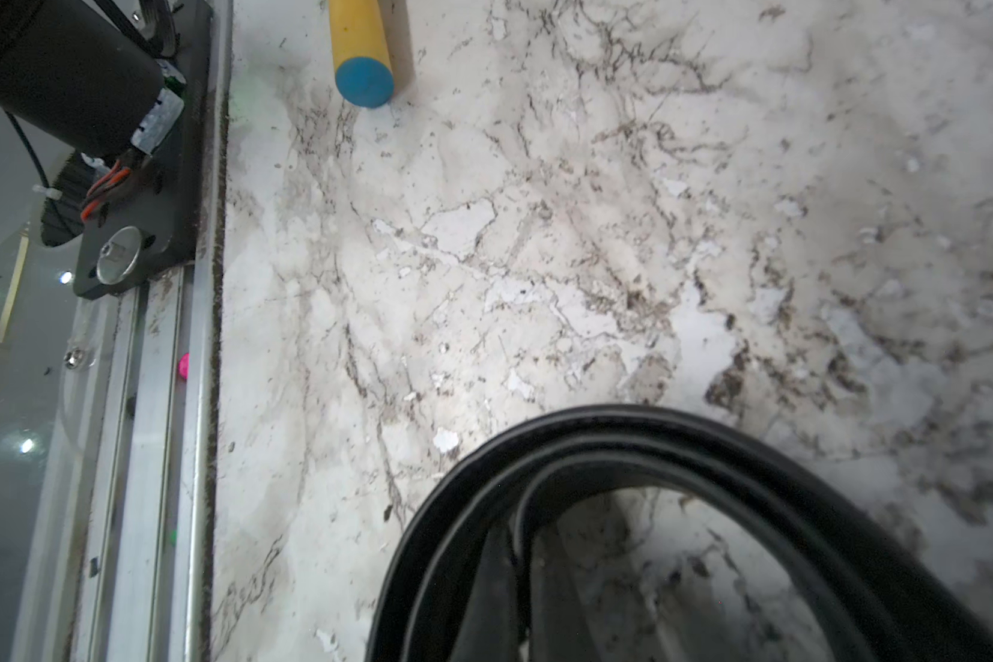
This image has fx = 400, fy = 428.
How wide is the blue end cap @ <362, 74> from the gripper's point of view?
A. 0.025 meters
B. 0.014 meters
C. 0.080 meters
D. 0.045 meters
A
